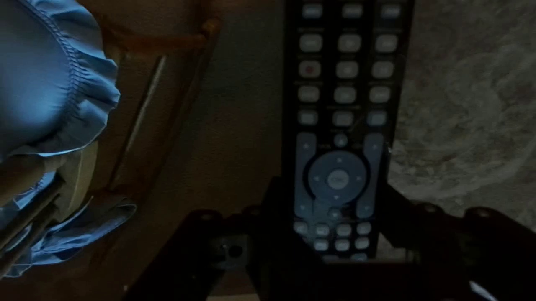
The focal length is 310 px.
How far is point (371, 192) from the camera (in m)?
0.139
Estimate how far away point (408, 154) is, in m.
0.200
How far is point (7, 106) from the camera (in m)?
0.309
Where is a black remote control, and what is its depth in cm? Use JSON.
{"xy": [346, 36], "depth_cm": 11.6}
